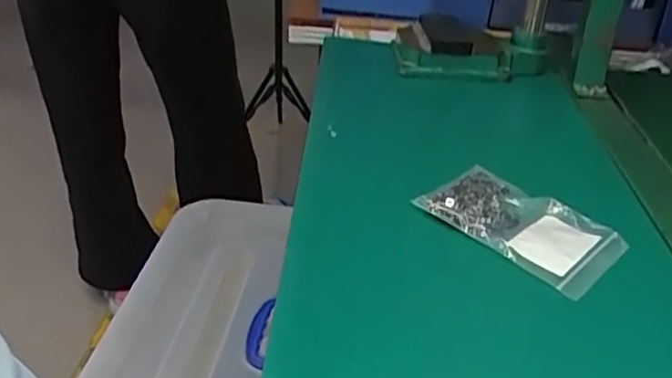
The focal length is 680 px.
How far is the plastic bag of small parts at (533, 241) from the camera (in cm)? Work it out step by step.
Endpoints: (451, 180), (605, 272)
Real span: about 14.6 cm
Span in pixels = sqrt((605 - 451)^2 + (272 - 180)^2) = 179 px
Depth = focal length * real span / span in pixels = 680 * 14.6 / 179 = 55.5 cm
